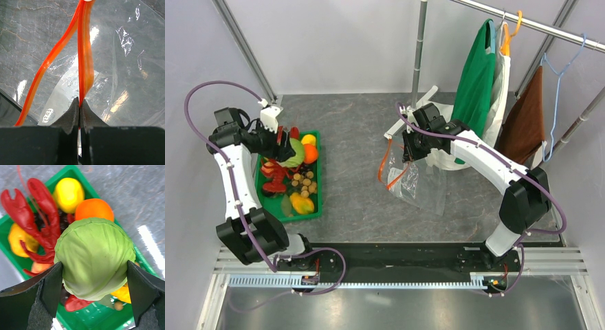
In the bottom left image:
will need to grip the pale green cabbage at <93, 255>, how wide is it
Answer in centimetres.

8.1

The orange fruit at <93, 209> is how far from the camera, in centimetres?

24.5

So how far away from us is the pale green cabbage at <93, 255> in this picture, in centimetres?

12.6

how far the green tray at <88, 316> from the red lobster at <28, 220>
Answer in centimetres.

29.2

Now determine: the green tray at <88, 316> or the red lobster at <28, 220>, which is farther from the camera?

green tray

